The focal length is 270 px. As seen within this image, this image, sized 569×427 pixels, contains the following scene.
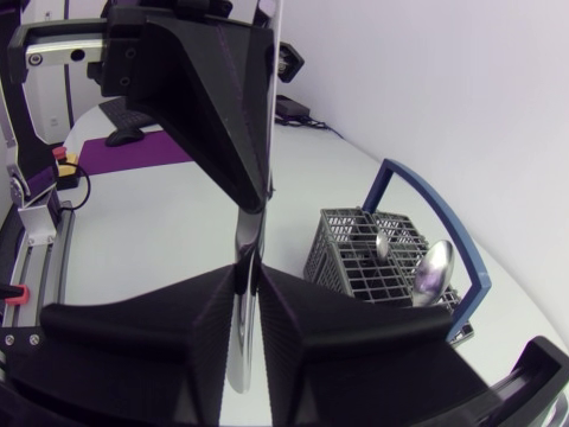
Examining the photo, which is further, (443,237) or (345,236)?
(443,237)

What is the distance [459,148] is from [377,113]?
0.325 metres

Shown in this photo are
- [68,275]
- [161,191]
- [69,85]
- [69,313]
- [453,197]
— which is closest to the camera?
[69,313]

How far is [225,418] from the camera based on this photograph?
22.4 centimetres

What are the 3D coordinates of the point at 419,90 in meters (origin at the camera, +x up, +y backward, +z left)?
(0.357, -0.679, -0.417)

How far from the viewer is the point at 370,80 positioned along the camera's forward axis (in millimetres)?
826

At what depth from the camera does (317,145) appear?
2.931 feet

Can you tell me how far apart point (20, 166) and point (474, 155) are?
3.121 feet

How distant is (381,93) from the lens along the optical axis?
31.73 inches

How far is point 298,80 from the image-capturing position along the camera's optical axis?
1182mm

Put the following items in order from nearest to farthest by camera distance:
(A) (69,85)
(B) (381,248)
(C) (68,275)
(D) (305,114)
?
(B) (381,248)
(C) (68,275)
(D) (305,114)
(A) (69,85)

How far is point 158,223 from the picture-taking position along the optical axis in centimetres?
44.8

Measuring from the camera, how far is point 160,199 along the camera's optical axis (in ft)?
1.660

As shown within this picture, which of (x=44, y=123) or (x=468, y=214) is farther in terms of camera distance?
(x=44, y=123)

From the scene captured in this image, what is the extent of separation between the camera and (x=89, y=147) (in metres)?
0.630

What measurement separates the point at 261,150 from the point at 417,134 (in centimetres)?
79.0

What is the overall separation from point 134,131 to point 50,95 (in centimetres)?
229.7

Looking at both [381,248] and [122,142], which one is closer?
[381,248]

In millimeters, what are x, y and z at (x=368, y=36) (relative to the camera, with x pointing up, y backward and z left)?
(612, -770, -317)

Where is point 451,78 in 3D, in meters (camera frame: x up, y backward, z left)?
(0.357, -0.574, -0.476)

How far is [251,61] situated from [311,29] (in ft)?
3.924

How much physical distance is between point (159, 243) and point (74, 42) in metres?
0.384

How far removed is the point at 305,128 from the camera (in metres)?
1.021
